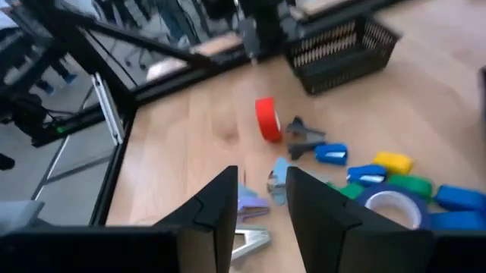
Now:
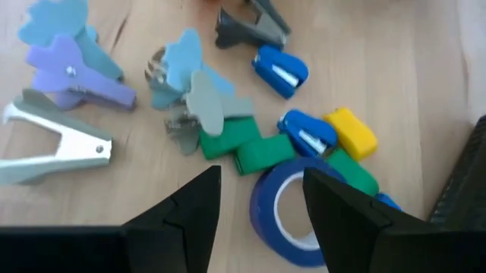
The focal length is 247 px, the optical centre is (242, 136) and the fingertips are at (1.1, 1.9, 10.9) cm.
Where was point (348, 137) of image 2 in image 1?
[392, 165]
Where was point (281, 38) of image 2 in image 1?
[322, 138]
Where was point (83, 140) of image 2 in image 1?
[254, 233]
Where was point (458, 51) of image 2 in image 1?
[440, 87]
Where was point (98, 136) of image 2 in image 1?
[260, 229]
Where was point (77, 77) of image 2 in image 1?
[242, 202]
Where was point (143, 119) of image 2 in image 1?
[275, 213]
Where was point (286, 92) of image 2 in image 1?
[341, 161]
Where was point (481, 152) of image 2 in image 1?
out of view
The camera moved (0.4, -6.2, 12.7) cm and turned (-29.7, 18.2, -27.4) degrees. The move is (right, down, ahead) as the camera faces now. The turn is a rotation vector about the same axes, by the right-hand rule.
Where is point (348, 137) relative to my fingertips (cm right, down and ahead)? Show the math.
In image 1: (392, 165)
Lens distortion: small
Corrected for the turn = (392, 165) rotated by (29.7, -18.2, 27.4) degrees = (305, 84)
Parallax in y = 84 - 137 = -53 px
Pixels from centre = 84 - 136 = -52 px
Depth = (focal length × move down - pixels from centre × move ahead) / parallax = (247 × (-6.2) - (-52) × 12.7) / (-53) = (-1531.4 - (-660.4)) / (-53) = -871 / (-53) = 16.4 cm
Right of the camera = (x - centre x) × depth / focal length = (348 - 242) × 16.4 / 247 = 7.0 cm
Down from the camera = (y - centre y) × depth / focal length = (137 - 136) × 16.4 / 247 = 0.1 cm
Offset = (right, down, depth) - fingertips = (7.0, 0.1, 16.4) - (1.1, 1.9, 10.9) = (5.9, -1.8, 5.5) cm
Between the fingers? no
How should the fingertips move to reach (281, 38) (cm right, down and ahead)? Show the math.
In image 1: (322, 138)
Lens distortion: small
Corrected for the turn = (322, 138) rotated by (29.7, -18.2, 27.4) degrees = (268, 28)
Parallax in x = 268 - 281 = -13 px
Pixels from centre = 268 - 242 = 26 px
Depth = (focal length × move right - pixels from centre × move ahead) / parallax = (247 × 0.4 - 26 × 12.7) / (-13) = (98.8 - 330.2) / (-13) = -231.4 / (-13) = 17.8 cm
Right of the camera = (x - centre x) × depth / focal length = (281 - 242) × 17.8 / 247 = 2.8 cm
Down from the camera = (y - centre y) × depth / focal length = (38 - 136) × 17.8 / 247 = -7.1 cm
Offset = (right, down, depth) - fingertips = (2.8, -7.1, 17.8) - (1.1, 1.9, 10.9) = (1.7, -9.0, 6.9) cm
Between the fingers? no
